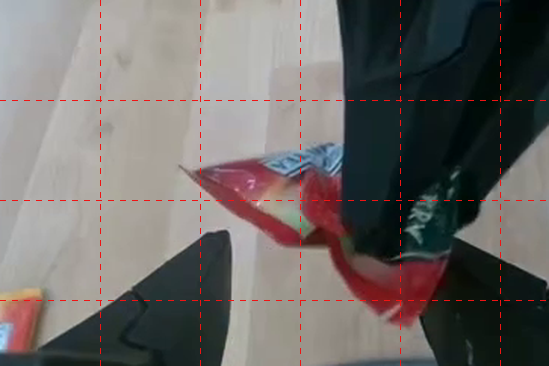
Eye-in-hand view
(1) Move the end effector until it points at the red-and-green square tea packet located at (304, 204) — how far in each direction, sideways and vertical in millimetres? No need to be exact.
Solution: Left by 3 millimeters / up by 9 millimeters
